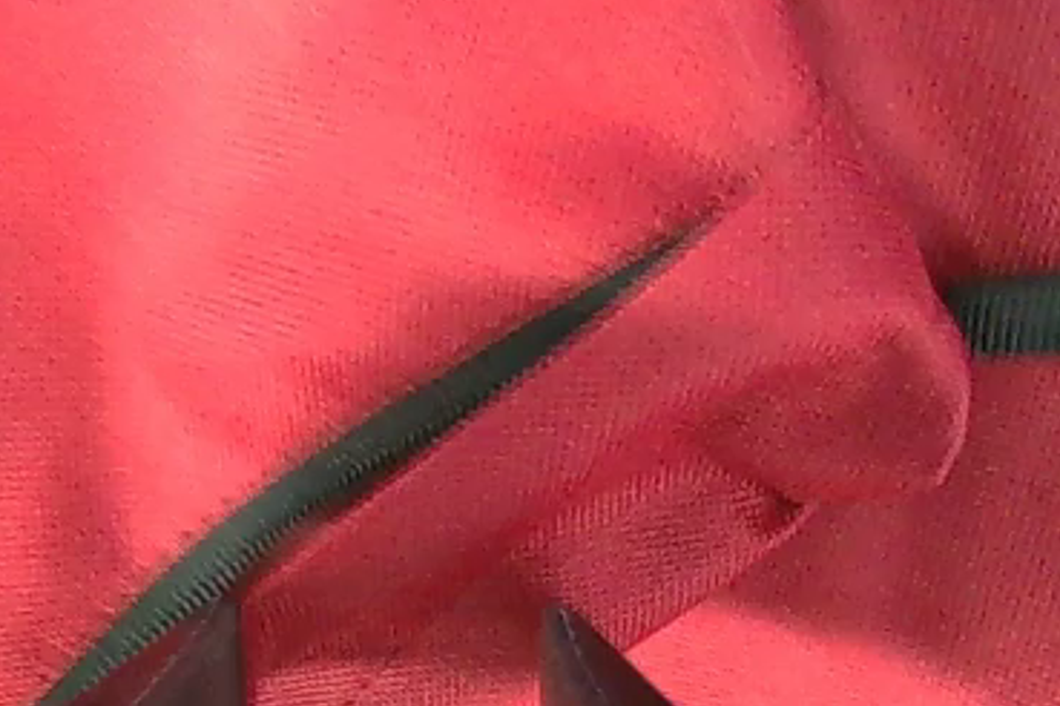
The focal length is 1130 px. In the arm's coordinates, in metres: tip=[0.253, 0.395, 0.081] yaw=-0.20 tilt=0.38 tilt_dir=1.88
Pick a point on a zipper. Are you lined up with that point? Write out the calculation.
Zipper: at (351, 472)
Spot straight below the gripper: (390, 627)
Error right in the image ~ -0.005 m
Error up in the image ~ 0.021 m
Image right, in the arm's axes = (cos(yaw), sin(yaw)) = (cos(-0.20), sin(-0.20)) = (0.980, -0.199)
Image up, in the arm's axes = (-sin(yaw), cos(yaw)) = (0.199, 0.980)
Move = error right * image right + error up * image up = -0.005 * (0.980, -0.199) + 0.021 * (0.199, 0.980) = (-0.001, 0.022) m
Goal = tip + move = (0.253, 0.395) + (-0.001, 0.022) = (0.252, 0.417) m
Distance to move = sqrt((-0.001)**2 + 0.022**2) = 0.022 m
Lined up (within 0.02 m)? 0.022 >= 0.02, so no
